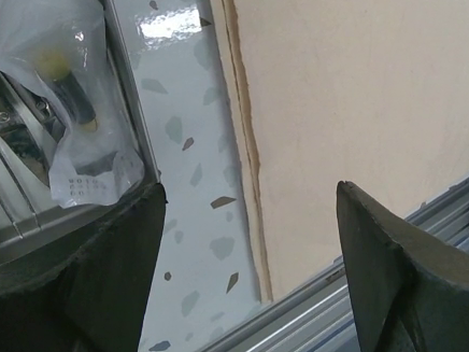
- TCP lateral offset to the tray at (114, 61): left 7 centimetres
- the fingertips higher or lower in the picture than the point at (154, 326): higher
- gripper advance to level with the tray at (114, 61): 7 centimetres
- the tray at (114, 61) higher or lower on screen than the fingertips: higher
